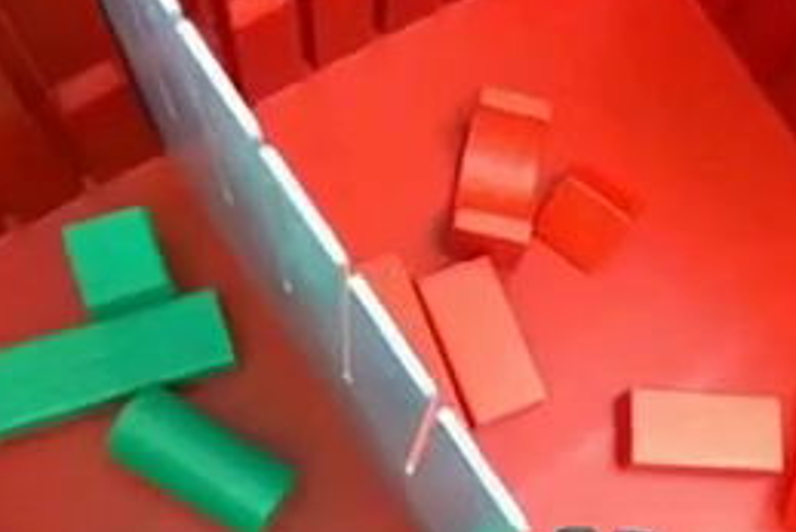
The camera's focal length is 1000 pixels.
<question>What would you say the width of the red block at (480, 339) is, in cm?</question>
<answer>About 3.1 cm across.</answer>
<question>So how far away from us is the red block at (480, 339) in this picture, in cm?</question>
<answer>I'd say 37.7 cm.</answer>
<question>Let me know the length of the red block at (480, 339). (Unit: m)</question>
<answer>Around 0.062 m, longest side.</answer>
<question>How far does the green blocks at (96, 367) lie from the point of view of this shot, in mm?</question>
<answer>Approximately 357 mm.</answer>
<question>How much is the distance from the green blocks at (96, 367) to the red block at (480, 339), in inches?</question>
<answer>Roughly 5.5 in in a straight line.</answer>
